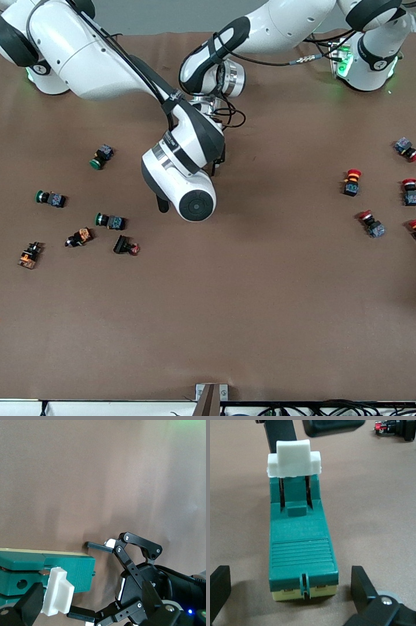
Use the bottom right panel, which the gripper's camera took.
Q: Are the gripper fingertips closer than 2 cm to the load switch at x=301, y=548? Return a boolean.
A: False
